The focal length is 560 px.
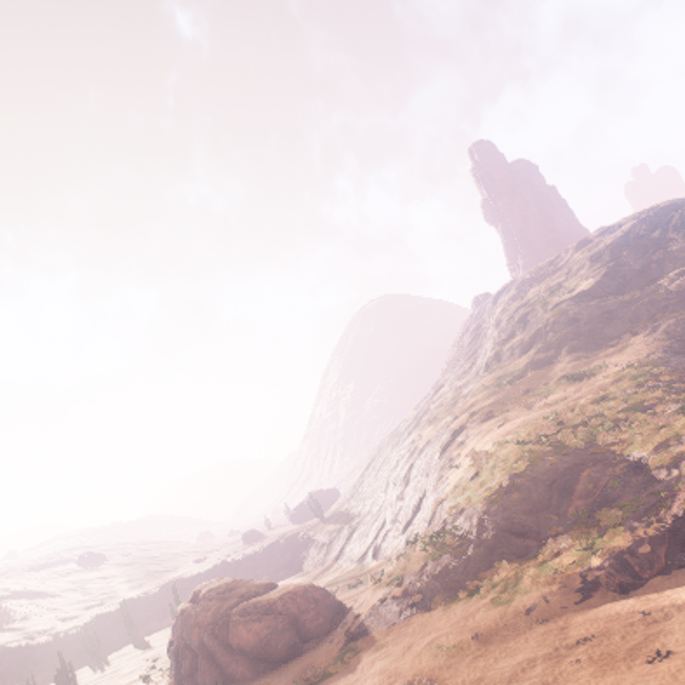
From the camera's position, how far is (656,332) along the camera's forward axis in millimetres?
47112

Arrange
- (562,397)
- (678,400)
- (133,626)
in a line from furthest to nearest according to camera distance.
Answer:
(133,626)
(562,397)
(678,400)

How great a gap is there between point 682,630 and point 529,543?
29.1 feet

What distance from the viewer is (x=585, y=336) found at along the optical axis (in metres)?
52.6

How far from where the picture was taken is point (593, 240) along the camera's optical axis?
2946 inches

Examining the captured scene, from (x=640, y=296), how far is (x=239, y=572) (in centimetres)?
5510

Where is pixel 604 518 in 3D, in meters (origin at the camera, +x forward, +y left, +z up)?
(25.16, -11.09, -7.78)

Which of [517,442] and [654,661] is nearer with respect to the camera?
[654,661]

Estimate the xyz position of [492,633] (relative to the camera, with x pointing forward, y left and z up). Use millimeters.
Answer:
(20410, -5354, -10711)

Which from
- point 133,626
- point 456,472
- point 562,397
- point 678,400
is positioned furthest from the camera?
point 133,626

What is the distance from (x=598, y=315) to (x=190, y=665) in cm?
4475

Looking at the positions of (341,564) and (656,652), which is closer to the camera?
(656,652)

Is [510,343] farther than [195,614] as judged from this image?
Yes

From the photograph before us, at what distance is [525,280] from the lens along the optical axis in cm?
7712

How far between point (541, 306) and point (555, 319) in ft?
18.5

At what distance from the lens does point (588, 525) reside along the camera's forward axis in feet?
82.9

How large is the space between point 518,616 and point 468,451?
18.5 m

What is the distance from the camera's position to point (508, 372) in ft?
175

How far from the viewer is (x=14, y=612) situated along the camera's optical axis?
68.1 m

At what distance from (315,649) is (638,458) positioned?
1821cm

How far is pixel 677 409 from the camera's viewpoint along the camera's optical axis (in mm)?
31564

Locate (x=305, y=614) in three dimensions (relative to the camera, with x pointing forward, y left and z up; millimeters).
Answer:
(28503, 2085, -14527)

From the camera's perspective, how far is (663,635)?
56.0ft
